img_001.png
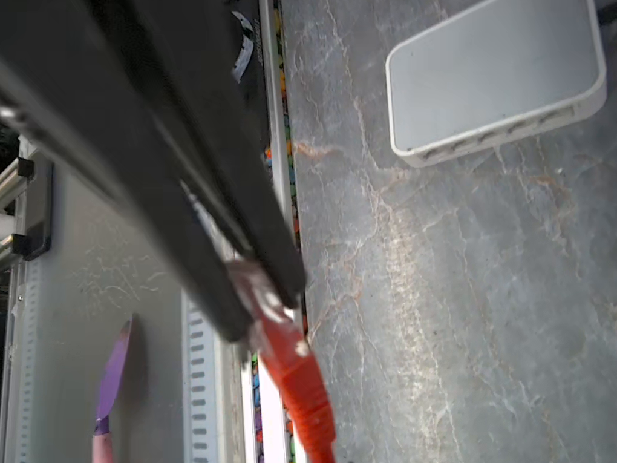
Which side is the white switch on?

right

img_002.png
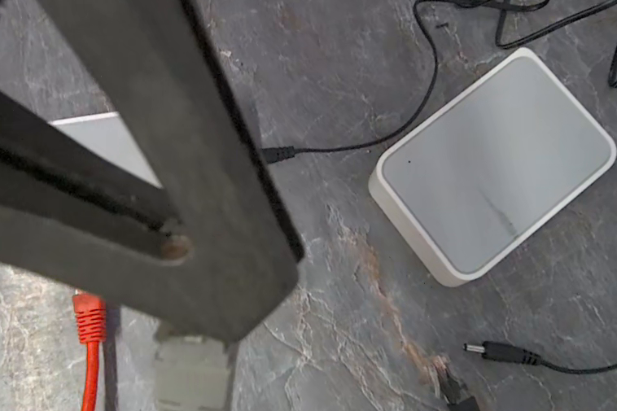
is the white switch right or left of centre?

right

